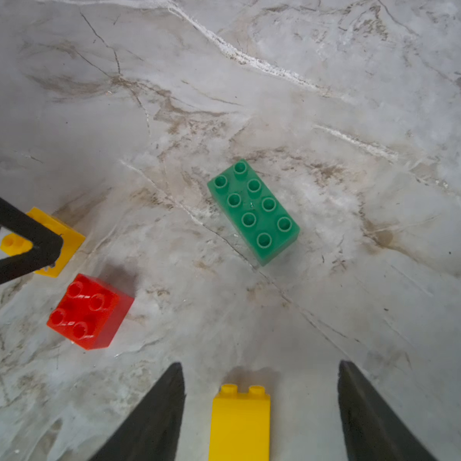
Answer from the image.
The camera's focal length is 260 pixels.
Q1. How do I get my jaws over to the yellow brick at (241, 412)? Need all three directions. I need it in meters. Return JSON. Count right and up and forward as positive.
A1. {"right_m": -0.012, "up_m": -0.056, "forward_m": 0.021}

